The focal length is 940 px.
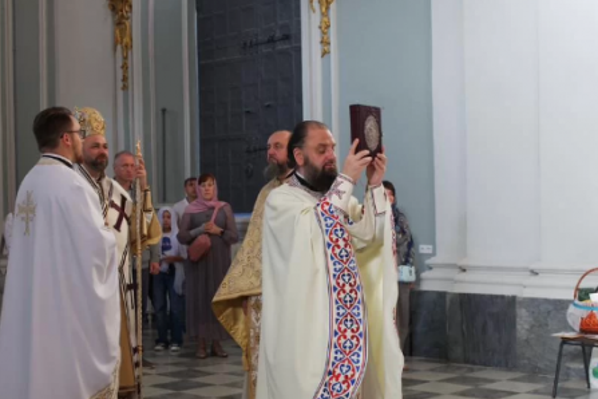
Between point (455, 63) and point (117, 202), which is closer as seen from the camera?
point (117, 202)

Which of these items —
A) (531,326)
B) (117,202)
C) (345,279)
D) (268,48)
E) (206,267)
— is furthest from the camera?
(268,48)

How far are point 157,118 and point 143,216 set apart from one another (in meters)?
6.95

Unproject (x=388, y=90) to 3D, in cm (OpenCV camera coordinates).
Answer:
(85, -104, 902)

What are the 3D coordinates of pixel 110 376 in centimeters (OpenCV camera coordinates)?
(-87, 81, 431)

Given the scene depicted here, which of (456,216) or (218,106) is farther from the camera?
(218,106)

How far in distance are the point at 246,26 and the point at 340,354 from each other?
837 cm

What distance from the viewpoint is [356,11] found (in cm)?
928

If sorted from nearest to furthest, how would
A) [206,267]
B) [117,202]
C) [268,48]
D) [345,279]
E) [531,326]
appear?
[345,279] < [117,202] < [531,326] < [206,267] < [268,48]

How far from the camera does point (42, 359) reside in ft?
13.6

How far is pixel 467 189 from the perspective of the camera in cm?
820

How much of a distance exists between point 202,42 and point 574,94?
6.12m

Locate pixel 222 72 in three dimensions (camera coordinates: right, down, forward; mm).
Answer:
(-968, -1603, 11989)

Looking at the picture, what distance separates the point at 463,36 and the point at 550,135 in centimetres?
126

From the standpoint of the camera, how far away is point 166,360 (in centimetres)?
861

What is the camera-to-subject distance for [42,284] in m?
4.20

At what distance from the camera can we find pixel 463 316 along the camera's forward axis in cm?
801

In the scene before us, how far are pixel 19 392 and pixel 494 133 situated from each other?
4951 millimetres

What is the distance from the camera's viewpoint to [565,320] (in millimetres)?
7274

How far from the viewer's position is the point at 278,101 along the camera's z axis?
1106 cm

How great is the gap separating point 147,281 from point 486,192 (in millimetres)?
4240

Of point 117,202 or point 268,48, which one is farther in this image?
point 268,48

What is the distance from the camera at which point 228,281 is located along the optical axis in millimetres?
5431
